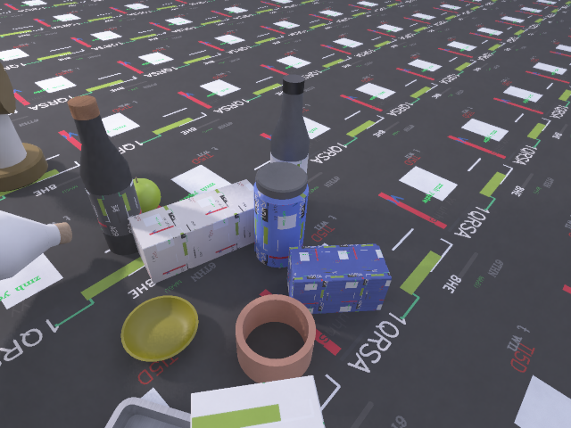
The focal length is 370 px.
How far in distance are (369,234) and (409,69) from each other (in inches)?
32.75

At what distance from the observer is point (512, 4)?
205.1 cm

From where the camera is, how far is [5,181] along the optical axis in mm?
643

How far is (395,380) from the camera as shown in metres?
0.431

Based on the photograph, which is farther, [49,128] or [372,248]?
[49,128]

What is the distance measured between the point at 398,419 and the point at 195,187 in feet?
1.613

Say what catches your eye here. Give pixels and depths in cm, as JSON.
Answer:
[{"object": "jar", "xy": [279, 211], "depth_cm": 47.2}, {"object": "box", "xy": [194, 230], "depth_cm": 50.3}]

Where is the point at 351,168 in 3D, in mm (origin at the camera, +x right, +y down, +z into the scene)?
(135, -95, 761)

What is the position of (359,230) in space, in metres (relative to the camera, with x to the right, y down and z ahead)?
(0.125, 0.028, 0.621)

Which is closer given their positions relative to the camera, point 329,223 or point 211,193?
point 211,193

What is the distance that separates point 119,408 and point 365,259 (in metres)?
0.321

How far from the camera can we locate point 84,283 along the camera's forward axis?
0.515 metres

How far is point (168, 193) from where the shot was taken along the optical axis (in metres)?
0.672

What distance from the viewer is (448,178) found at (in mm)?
747

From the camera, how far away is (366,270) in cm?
46.5

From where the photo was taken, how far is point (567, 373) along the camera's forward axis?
44.7cm

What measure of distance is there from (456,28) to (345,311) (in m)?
1.609

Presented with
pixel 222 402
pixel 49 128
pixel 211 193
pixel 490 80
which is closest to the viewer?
pixel 222 402
